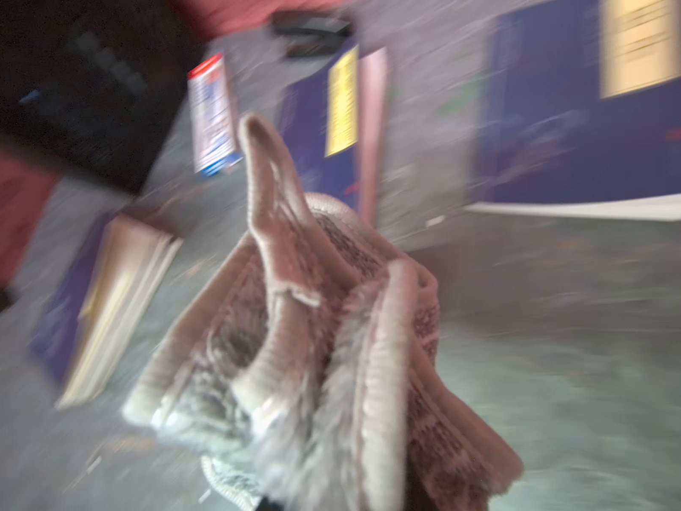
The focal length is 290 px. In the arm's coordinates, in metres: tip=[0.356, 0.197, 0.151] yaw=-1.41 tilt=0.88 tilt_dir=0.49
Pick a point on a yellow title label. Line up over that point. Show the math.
Yellow title label: pixel (342, 94)
Spot straight below the gripper: (415, 387)
Error right in the image ~ -0.054 m
Error up in the image ~ 0.267 m
Image right, in the arm's axes = (cos(yaw), sin(yaw)) = (cos(-1.41), sin(-1.41)) = (0.160, -0.987)
Image up, in the arm's axes = (-sin(yaw), cos(yaw)) = (0.987, 0.160)
Move = error right * image right + error up * image up = -0.054 * (0.160, -0.987) + 0.267 * (0.987, 0.160) = (0.255, 0.096) m
Goal = tip + move = (0.356, 0.197) + (0.255, 0.096) = (0.611, 0.293) m
Length of the move = sqrt(0.255**2 + 0.096**2) = 0.272 m
Lined up before the move (within 0.02 m)? 0.272 >= 0.02, so no
